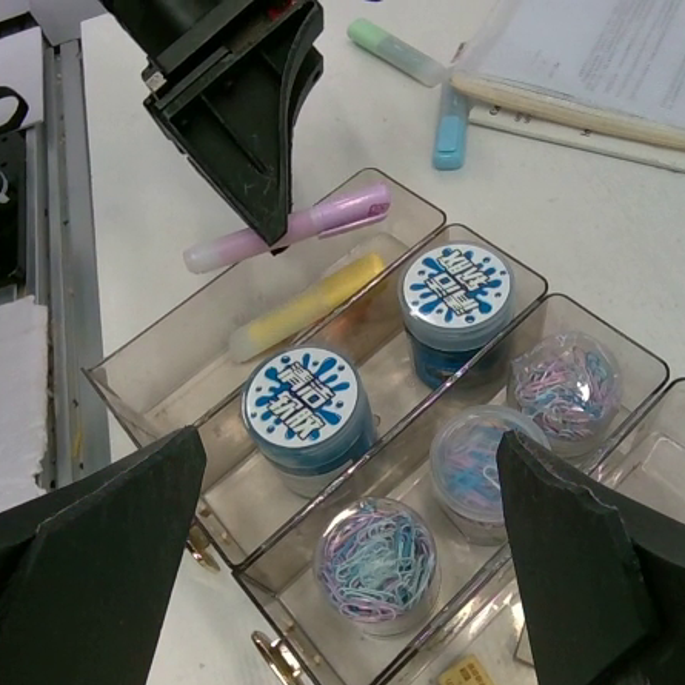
1. Which side of the blue highlighter at 454,106 is the midpoint between the blue highlighter at 454,106 and the yellow highlighter at 256,337, left or right?
Left
2. Which side of the blue highlighter at 454,106, left or right, should a spoon go if it must sit between the blue highlighter at 454,106 and the yellow highlighter at 256,337 in the picture?
Left
3. If rows were numbered upward starting from the bottom edge, which of the yellow highlighter at 256,337 or the blue highlighter at 454,106 would be in a lower-numbered row?
The yellow highlighter
